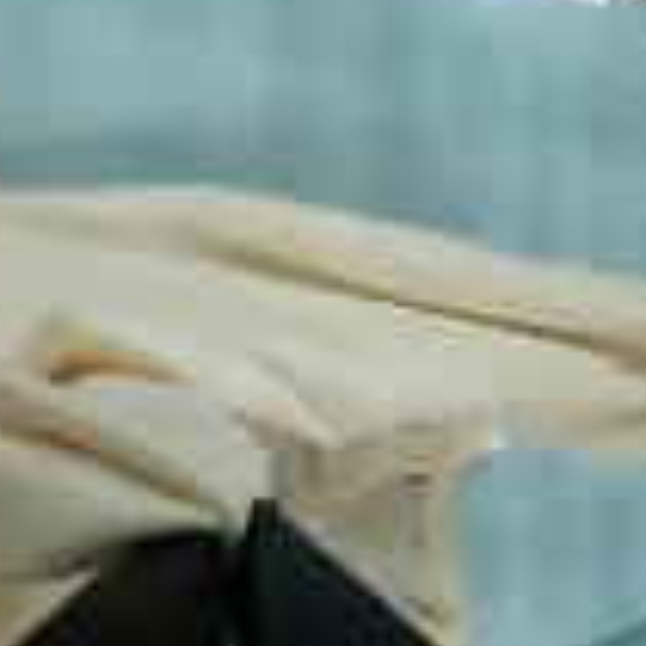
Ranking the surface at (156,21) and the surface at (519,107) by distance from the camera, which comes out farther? The surface at (519,107).
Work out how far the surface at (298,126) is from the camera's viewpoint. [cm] Roughly 59.3 cm.
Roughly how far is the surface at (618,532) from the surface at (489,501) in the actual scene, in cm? Roughly 15.3 cm.
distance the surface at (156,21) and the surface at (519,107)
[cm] Roughly 28.8 cm.
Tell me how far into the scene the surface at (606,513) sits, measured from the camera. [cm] Roughly 82.9 cm.
